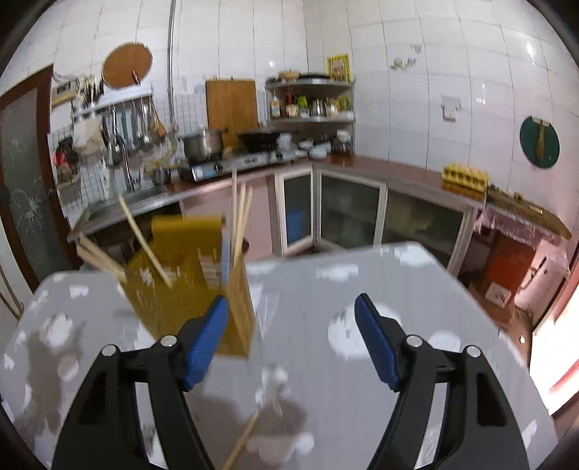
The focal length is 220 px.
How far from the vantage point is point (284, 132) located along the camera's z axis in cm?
142.3

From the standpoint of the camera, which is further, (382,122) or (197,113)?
(382,122)

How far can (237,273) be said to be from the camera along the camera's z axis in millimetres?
241

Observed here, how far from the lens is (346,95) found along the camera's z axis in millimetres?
1588

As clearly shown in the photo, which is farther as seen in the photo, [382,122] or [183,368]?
[382,122]

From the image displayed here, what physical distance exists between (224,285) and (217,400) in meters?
0.149

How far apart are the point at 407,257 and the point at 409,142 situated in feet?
4.527

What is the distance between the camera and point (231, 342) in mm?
243

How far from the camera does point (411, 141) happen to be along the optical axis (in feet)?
4.513

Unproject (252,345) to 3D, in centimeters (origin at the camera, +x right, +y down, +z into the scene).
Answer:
(-5.2, 14.8, 27.9)

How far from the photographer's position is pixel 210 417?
0.180 meters

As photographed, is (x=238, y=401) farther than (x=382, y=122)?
No

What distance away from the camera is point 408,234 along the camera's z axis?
1153 mm

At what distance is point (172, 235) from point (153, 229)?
30 mm

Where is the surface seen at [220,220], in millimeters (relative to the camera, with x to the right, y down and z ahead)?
(-83, -20, 257)

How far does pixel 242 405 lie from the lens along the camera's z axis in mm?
199

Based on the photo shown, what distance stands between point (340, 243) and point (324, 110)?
1.083 metres

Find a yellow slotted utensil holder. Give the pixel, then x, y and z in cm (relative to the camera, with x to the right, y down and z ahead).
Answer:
(188,286), at (-10.1, 4.8, 20.2)

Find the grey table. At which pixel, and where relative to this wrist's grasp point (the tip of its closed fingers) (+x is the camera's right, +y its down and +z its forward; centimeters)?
(326,325), offset (5.1, 9.2, 17.4)
